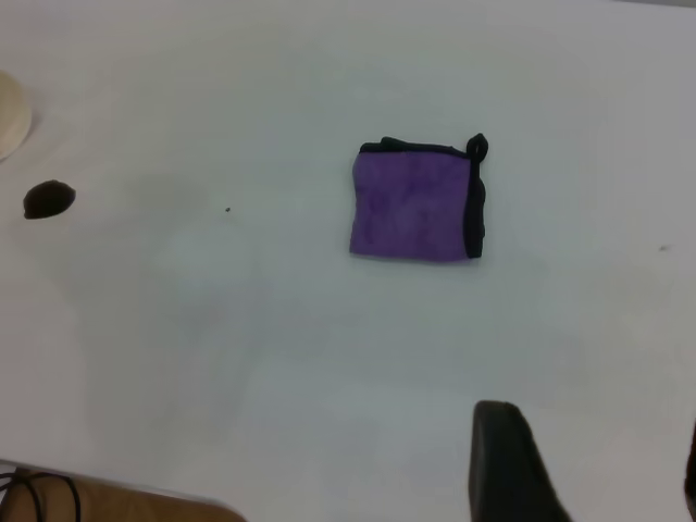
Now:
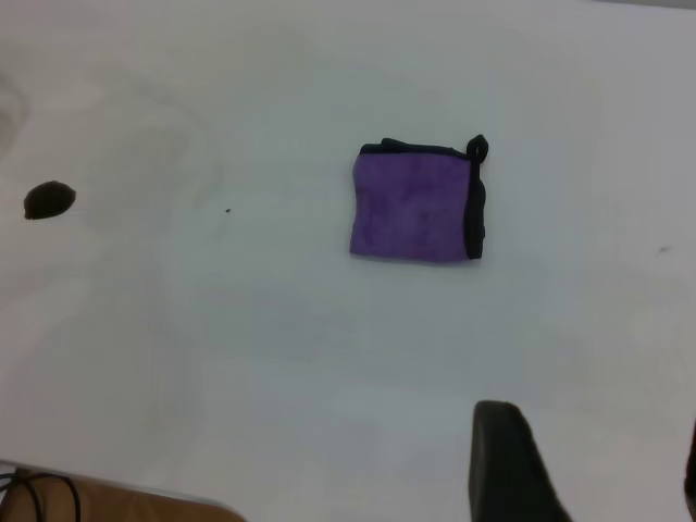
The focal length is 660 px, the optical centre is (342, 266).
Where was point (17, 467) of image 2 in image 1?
[18, 466]
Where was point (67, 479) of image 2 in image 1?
[68, 479]
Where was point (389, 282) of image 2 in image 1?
[389, 281]
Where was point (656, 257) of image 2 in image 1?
[656, 256]
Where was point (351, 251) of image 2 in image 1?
[351, 251]
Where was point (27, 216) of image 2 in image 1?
[27, 216]
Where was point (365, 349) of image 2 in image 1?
[365, 349]
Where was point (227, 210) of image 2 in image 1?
[226, 209]
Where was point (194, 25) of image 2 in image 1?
[193, 23]
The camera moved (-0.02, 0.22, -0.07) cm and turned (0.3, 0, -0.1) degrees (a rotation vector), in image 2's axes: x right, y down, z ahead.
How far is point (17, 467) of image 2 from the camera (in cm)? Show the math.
Match in image 1: (18, 466)
Lens distortion: small
Without the rotation = (18, 466) rotated by (-0.3, 0, 0.1) degrees = (17, 469)
Disparity in y = 469 - 467 = 2 px, too small to triangulate
Estimated depth ≈ 47.8 cm
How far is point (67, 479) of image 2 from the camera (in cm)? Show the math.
Match in image 1: (68, 479)
Lens distortion: small
Without the rotation = (68, 479) rotated by (-0.3, 0, 0.1) degrees = (67, 482)
Disparity in y = 482 - 479 = 3 px, too small to triangulate
Estimated depth ≈ 47.4 cm
